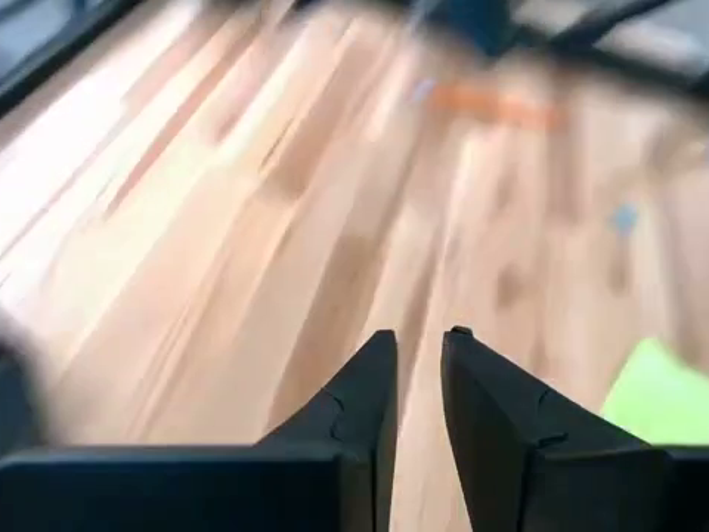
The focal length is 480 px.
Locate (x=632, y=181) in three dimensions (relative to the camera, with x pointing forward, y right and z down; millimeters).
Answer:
(524, 316, -97)

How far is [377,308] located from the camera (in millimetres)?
385

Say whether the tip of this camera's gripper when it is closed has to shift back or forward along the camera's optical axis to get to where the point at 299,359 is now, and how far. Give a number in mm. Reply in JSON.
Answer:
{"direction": "forward", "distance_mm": 243}

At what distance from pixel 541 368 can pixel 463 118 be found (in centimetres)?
30.5

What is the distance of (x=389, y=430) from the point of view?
0.221 ft

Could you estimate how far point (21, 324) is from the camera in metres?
0.341

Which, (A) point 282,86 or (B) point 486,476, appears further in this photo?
(A) point 282,86

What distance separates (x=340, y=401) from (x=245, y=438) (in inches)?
10.70

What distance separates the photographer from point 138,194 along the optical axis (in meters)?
0.419

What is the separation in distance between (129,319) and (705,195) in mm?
606

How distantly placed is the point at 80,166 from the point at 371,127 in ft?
0.906

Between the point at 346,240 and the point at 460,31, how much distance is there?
0.402 meters

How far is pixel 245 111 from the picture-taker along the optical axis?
0.499 metres

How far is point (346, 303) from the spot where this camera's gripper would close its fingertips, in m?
0.277

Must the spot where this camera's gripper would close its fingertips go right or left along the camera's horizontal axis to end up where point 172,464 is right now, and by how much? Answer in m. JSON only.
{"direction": "left", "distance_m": 0.030}

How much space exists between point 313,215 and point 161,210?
128 millimetres

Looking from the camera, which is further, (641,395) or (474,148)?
(474,148)

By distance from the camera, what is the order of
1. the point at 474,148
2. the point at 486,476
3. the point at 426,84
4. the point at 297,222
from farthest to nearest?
the point at 426,84 > the point at 474,148 > the point at 297,222 > the point at 486,476

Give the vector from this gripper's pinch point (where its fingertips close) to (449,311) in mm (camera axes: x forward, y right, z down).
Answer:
(284, 63, 17)

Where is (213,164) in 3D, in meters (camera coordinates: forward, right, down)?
(0.451, -0.130, -0.093)

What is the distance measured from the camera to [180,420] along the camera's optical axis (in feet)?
1.042

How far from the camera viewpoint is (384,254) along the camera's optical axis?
1.367 ft

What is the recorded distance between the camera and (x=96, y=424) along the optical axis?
310 millimetres

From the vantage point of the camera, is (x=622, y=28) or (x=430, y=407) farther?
(x=622, y=28)

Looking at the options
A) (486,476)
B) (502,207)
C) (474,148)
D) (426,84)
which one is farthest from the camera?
(426,84)

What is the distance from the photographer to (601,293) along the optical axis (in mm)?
424

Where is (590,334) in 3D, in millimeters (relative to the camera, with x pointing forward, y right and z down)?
(397, 202, 59)
